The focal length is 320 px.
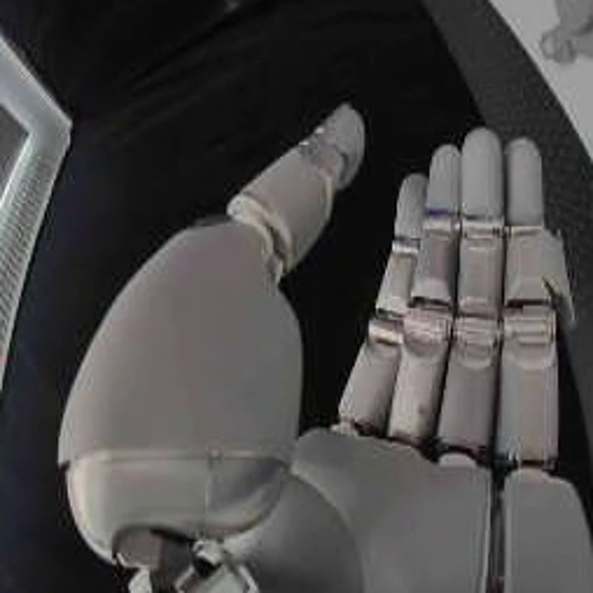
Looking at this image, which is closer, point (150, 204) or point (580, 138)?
point (580, 138)

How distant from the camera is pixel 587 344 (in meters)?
0.189

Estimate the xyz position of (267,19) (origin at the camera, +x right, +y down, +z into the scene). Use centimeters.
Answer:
(-12.2, -80.4, 96.4)

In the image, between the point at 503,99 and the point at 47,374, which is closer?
the point at 503,99

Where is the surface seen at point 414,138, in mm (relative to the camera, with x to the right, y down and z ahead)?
(269, -287, 647)

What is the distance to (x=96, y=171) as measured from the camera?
3.656ft

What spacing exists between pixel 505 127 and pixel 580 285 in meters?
0.163

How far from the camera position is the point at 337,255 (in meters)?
0.628

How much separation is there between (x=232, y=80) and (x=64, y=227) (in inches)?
34.37

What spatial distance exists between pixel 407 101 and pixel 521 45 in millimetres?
555

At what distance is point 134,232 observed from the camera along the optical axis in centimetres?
92.3

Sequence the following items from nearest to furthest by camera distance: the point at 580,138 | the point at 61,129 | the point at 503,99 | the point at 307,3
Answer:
1. the point at 580,138
2. the point at 503,99
3. the point at 307,3
4. the point at 61,129

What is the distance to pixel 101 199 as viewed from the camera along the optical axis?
1.049 m

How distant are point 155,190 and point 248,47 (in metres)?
0.512

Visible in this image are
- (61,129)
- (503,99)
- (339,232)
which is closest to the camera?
(503,99)

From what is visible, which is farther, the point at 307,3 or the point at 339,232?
the point at 307,3

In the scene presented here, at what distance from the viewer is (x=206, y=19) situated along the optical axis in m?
1.004

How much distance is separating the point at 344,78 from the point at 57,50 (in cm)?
123.9

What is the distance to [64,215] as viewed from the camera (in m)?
1.149

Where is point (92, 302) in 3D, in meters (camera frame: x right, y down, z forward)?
(-0.683, 0.032, 0.936)

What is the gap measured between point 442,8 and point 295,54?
0.622m

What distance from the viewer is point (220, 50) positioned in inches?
39.80

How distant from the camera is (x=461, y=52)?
1.092ft
